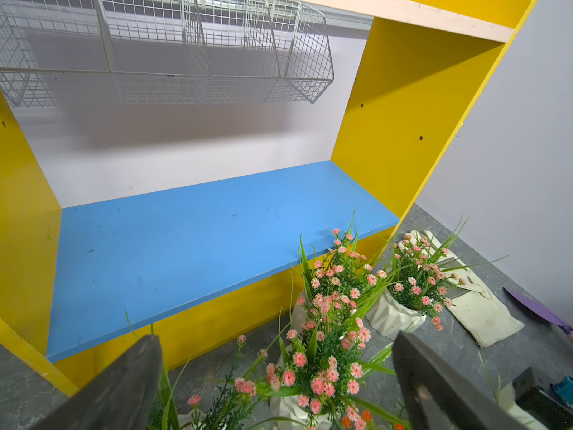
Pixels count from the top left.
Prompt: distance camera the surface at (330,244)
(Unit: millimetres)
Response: The camera is 363 mm from the surface at (330,244).

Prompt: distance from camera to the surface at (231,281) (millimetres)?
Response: It's roughly 287 mm from the lens.

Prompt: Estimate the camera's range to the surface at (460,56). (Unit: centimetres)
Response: That's 31.8 cm.

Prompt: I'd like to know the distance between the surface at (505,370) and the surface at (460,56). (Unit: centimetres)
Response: My estimate is 47.5 cm.

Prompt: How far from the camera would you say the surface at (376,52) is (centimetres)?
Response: About 40.9 cm.

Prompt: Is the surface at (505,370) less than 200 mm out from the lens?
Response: no

